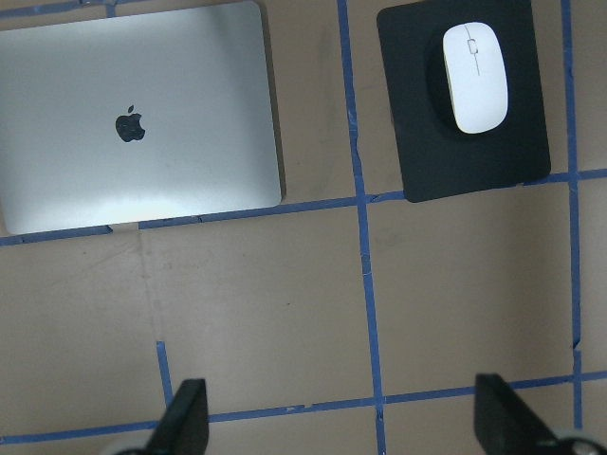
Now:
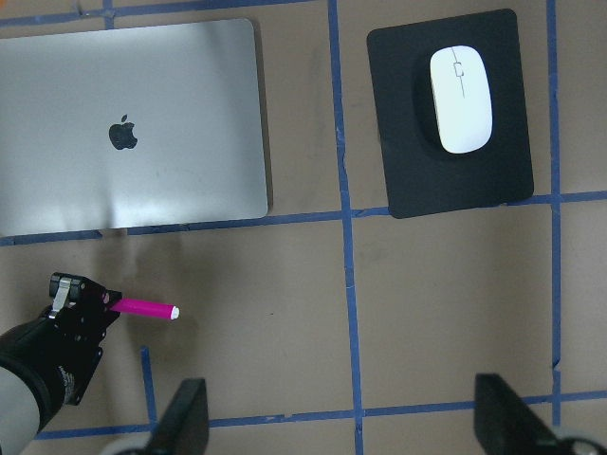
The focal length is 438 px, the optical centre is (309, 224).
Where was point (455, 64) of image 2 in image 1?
[469, 41]
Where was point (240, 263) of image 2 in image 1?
[254, 254]
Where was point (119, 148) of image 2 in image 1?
[127, 140]
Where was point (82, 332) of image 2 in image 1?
moved
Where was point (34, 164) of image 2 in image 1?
[40, 160]
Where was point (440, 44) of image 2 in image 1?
[453, 21]
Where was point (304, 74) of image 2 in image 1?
[314, 57]
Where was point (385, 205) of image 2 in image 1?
[400, 189]
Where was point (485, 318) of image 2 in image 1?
[504, 301]
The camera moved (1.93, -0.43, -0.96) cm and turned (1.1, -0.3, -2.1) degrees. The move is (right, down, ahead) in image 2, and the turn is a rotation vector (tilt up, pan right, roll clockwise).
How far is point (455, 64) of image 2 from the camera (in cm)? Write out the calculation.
Same point in image 1: (469, 41)
Lens distortion: small
With the camera's turn undone = (469, 41) rotated by (-1.1, 0.3, 2.1) degrees = (477, 56)
Disparity in x = 477 − 455 = 22 px
Pixels from centre = 477 − 309 = 168 px
Depth = (focal length × move right − pixels from centre × move ahead) / disparity = (438 × 1.93 − 168 × (-0.96)) / 22 = (845.34 − (-161.28)) / 22 = 1006.62 / 22 = 45.8 cm
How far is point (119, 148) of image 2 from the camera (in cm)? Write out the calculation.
Same point in image 1: (127, 140)
Lens distortion: small
With the camera's turn undone = (127, 140) rotated by (-1.1, 0.3, 2.1) degrees = (133, 142)
Disparity in x = 133 − 119 = 14 px
Pixels from centre = 133 − 309 = -176 px
Depth = (focal length × move right − pixels from centre × move ahead) / disparity = (438 × 1.93 − (-176) × (-0.96)) / 14 = (845.34 − 168.96) / 14 = 676.38 / 14 = 48.3 cm
